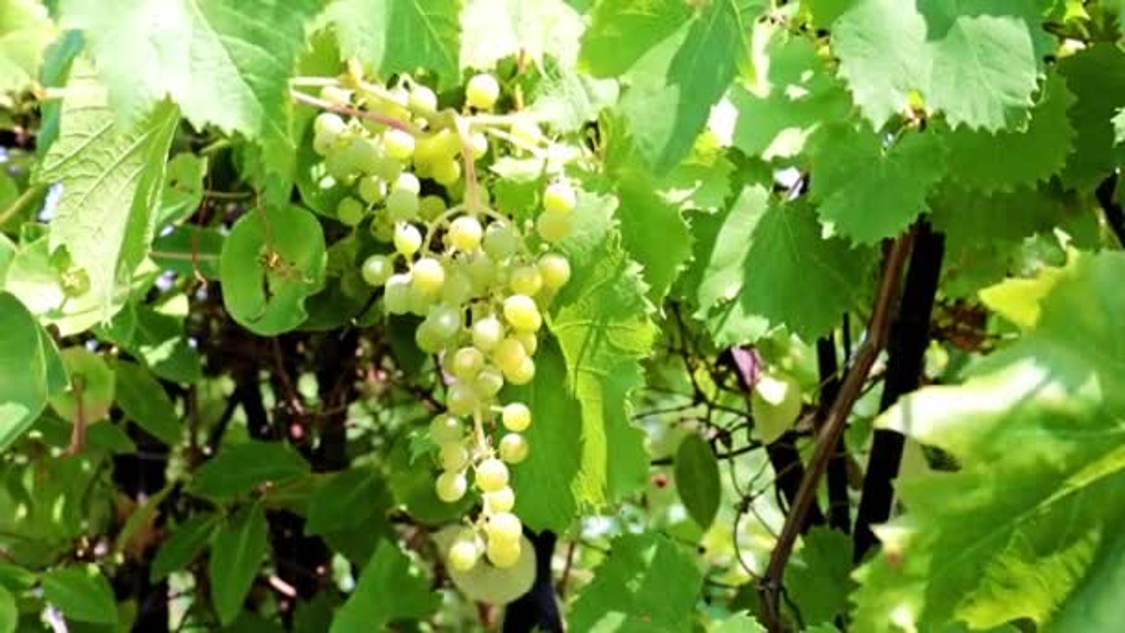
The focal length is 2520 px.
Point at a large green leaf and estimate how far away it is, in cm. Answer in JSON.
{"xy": [604, 352], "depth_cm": 101.5}
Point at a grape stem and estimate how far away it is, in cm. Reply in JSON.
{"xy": [354, 111], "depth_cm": 101.1}
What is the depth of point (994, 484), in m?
0.95
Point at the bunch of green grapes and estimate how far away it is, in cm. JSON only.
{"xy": [454, 274], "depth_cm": 98.7}
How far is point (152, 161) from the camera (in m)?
0.98
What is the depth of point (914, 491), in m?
0.96
